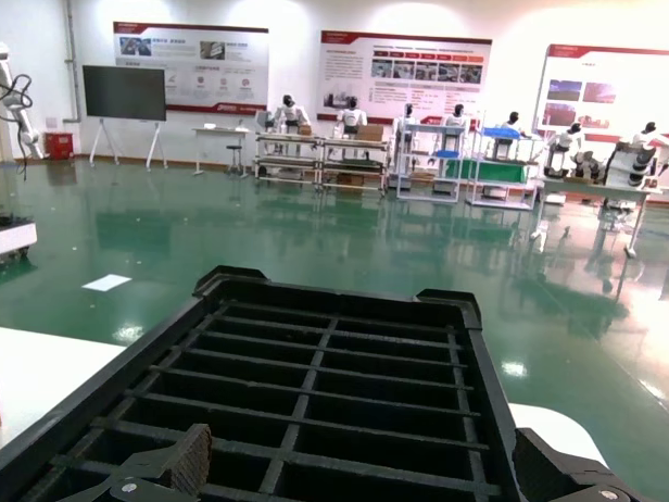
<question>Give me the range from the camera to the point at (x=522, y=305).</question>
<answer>~276.0cm</answer>
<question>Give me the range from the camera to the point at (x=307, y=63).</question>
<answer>~606.2cm</answer>
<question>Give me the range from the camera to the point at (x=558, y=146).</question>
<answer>~467.0cm</answer>
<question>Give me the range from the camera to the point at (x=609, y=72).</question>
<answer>~532.9cm</answer>
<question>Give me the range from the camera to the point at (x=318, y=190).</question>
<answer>~578.7cm</answer>
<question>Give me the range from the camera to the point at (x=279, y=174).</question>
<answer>~618.2cm</answer>
